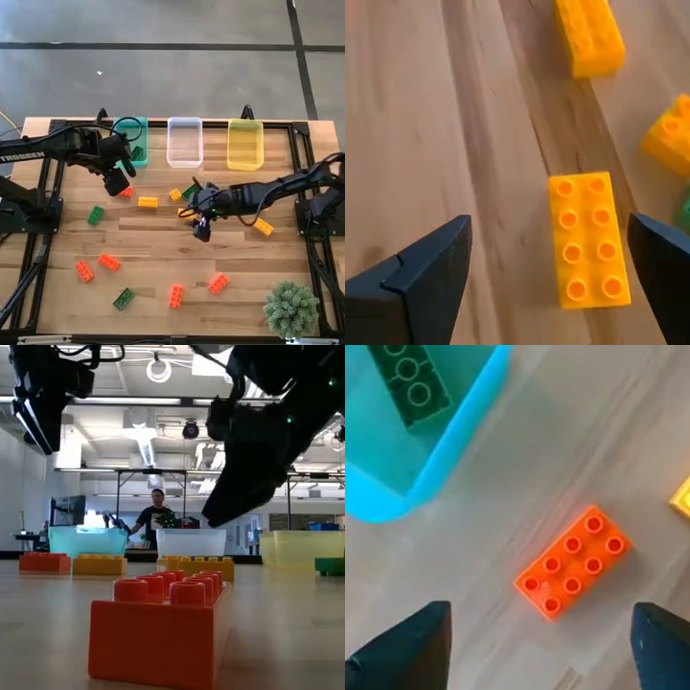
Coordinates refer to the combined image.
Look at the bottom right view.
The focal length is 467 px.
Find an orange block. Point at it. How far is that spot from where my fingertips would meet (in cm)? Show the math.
Where the fingertips would meet: at (550, 625), depth ≈ 11.0 cm
Orange block: at (572, 559), depth ≈ 26.1 cm
Forward = object depth - fingertip depth = 26.1 - 11.0 = 15.1 cm
Right of the fingertips ≈ 2.6 cm
Down from the fingertips ≈ -1.0 cm
Straight-line distance = √(forward² + right² + down²) = √(15.1² + 2.6² + (-1.0)²) = 15.4 cm
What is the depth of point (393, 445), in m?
0.292
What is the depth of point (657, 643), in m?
0.093
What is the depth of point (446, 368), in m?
0.285
